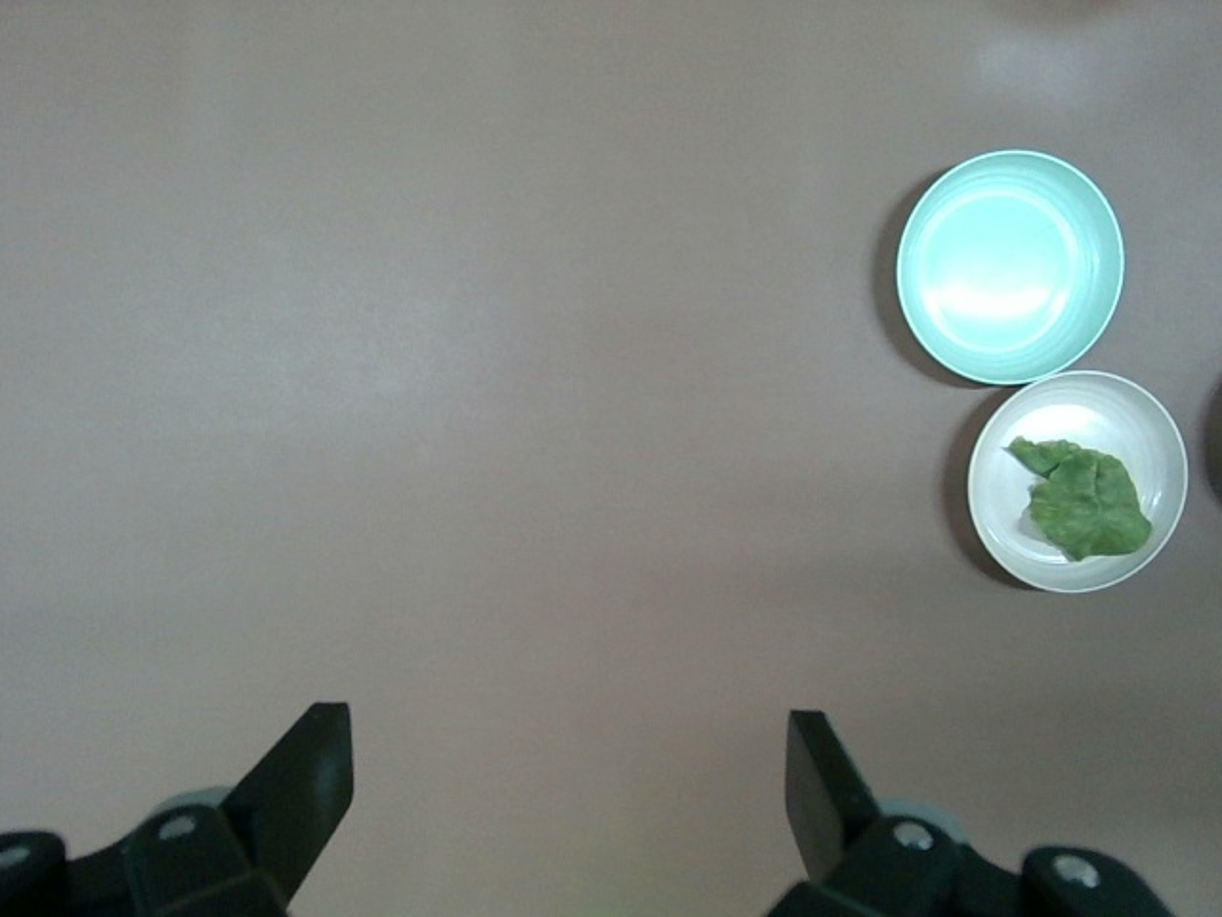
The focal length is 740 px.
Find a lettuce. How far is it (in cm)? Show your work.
Pixel: (1085, 499)
Endpoints: (1065, 439), (1099, 555)
Size in the image = sqrt((1099 - 1065)^2 + (555 - 439)^2) = 121 px
Physical size: about 10.8 cm
Depth = focal length * physical size / size in the image = 740 * 10.8 / 121 = 66.0 cm
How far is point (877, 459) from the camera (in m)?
0.670
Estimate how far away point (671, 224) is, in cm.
64.8
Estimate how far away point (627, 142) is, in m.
0.642
